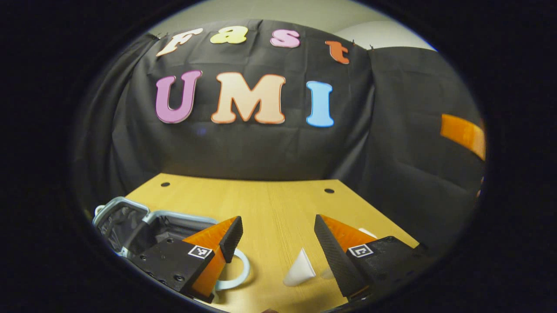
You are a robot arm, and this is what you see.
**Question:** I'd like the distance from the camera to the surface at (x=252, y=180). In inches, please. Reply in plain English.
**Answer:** 31.4 inches or so.

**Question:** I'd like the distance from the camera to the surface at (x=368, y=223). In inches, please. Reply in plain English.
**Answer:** 15.6 inches or so.

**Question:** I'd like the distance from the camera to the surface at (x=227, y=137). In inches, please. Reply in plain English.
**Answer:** 26.6 inches or so.

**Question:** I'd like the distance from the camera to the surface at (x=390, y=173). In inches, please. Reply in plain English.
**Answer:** 28.5 inches or so.

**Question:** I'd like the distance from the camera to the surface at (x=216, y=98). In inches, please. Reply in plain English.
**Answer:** 23.3 inches or so.

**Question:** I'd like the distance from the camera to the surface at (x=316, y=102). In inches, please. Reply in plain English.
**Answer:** 27.6 inches or so.

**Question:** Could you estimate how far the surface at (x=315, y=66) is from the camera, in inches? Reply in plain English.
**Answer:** I'd say 25.5 inches.

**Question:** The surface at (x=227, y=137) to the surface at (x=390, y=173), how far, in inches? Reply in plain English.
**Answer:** Looks like 41.8 inches.

